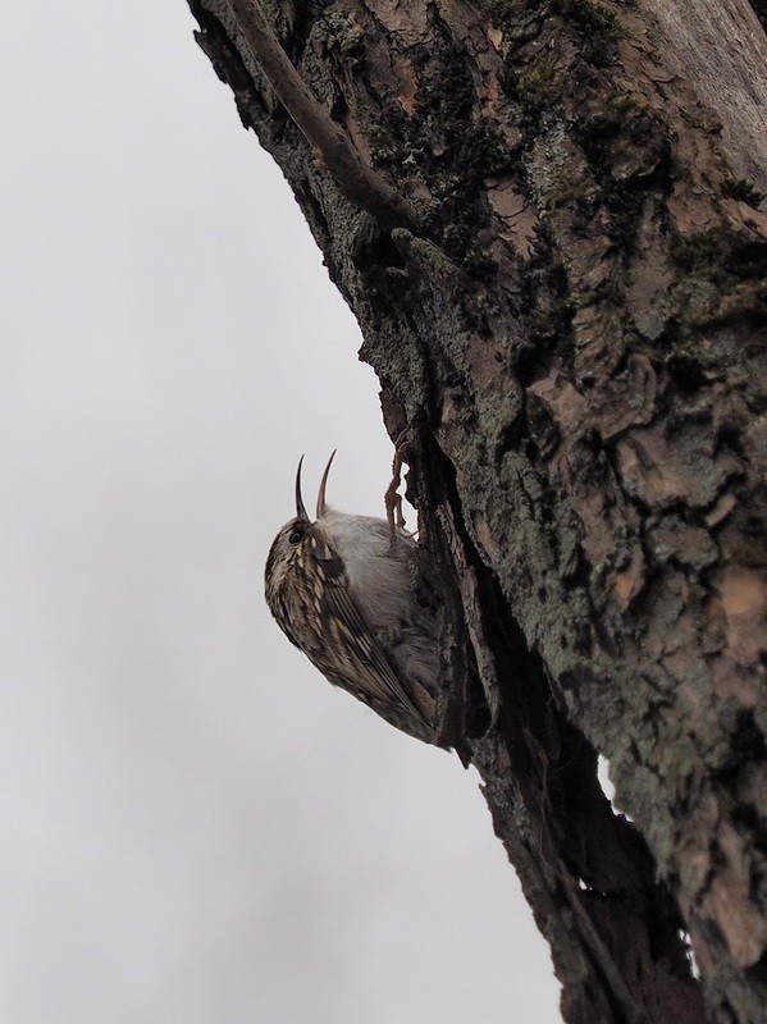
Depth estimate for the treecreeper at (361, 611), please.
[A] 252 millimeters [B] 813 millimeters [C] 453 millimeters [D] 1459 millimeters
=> C
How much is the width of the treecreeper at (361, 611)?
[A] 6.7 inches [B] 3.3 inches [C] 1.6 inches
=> C
